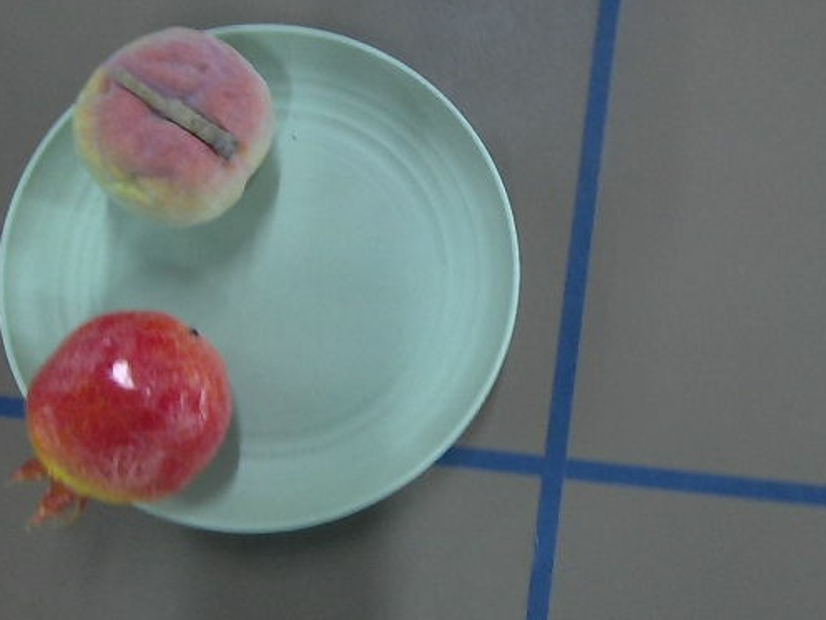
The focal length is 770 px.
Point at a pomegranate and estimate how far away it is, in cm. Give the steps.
Location: (130, 403)
Edge pixels: (96, 318), (138, 501)
Apparent size = √((138 - 96)² + (501 - 318)²) = 188 px
Physical size ≈ 7.4 cm
Depth = focal length · physical size / apparent size = 770 · 7.4 / 188 = 30.3 cm
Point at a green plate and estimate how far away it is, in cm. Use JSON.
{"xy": [354, 288], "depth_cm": 36.5}
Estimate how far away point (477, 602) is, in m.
0.359
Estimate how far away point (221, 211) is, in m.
0.334
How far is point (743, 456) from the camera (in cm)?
36.5
